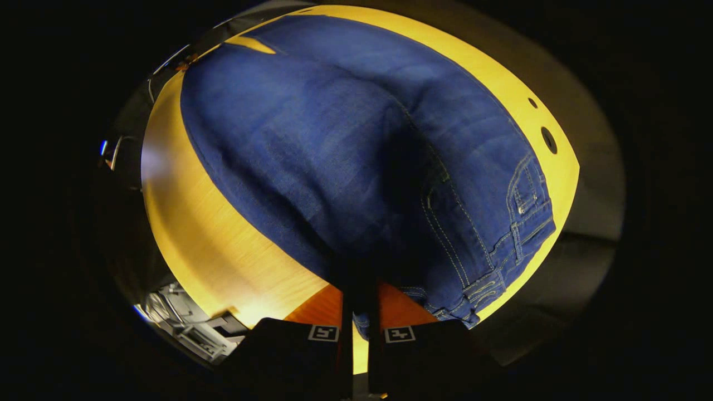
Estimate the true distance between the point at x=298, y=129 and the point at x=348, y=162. 5.5 centimetres
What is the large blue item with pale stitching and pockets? A pair of jeans
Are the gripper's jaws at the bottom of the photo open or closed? Slightly open
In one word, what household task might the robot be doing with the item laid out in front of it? Folding
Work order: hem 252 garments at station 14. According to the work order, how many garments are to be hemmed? The work order calls for 252 garments to be hemmed.
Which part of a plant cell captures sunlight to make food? The chloroplast captures sunlight to make food.
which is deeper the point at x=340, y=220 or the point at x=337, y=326 The point at x=340, y=220
